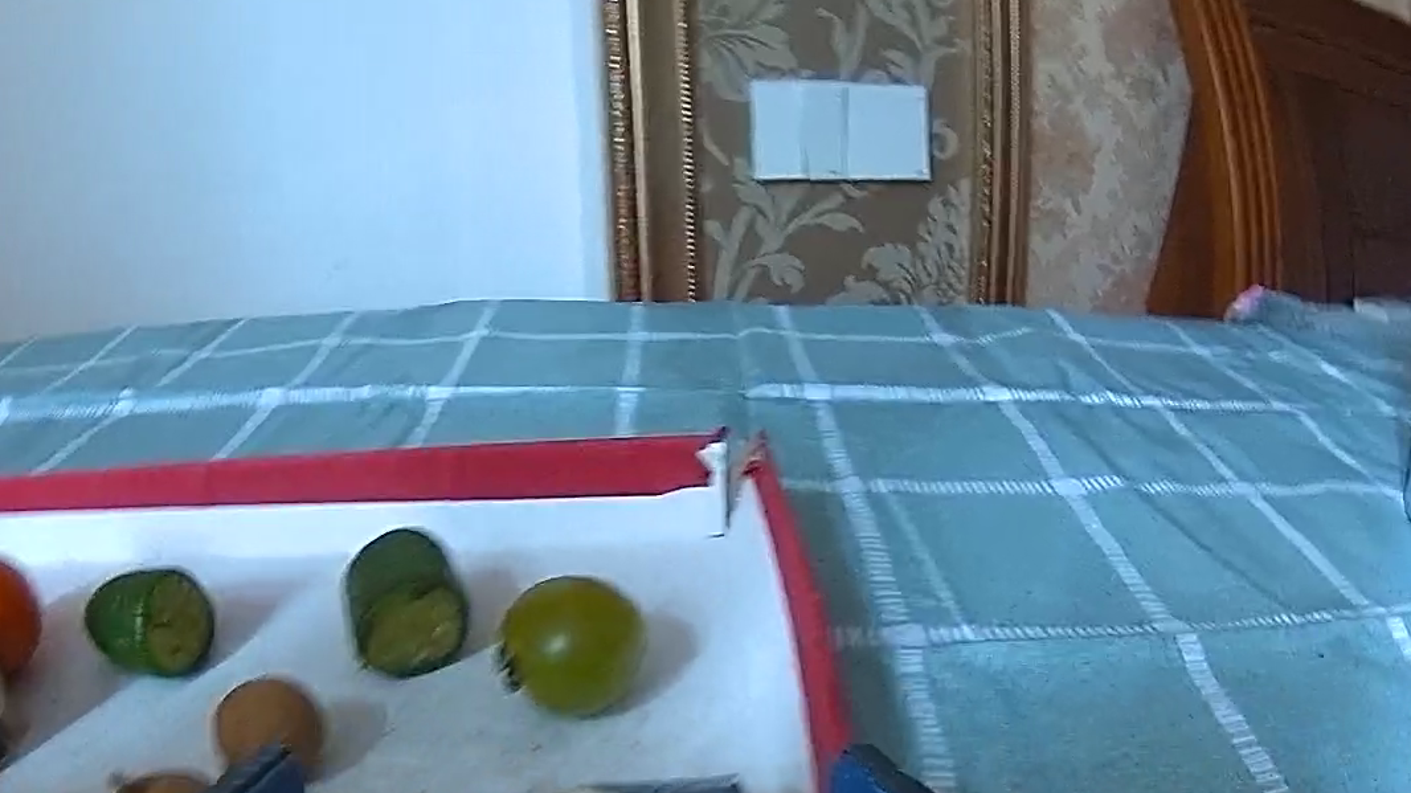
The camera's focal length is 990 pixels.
With an aperture of 2 centimeters, is the gripper too narrow for the green tomato at [573, 632]? (yes/no)
Yes
To put the brown round fruit at [264, 708] where the green tomato at [573, 632] is, should it go right or left in the photo?
Right
